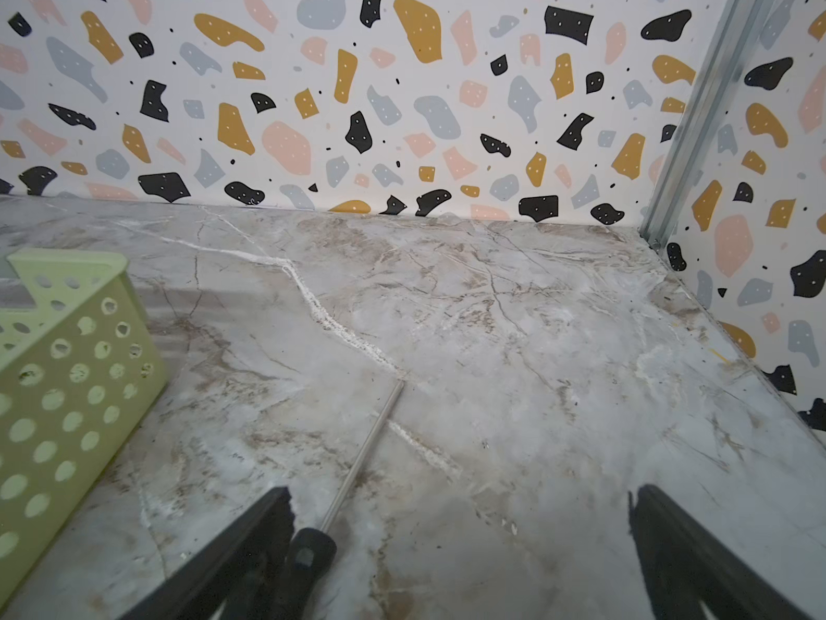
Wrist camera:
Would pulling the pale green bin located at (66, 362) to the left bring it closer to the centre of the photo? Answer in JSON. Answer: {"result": "no"}
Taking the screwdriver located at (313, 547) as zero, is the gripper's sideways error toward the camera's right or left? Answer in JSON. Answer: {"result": "right"}
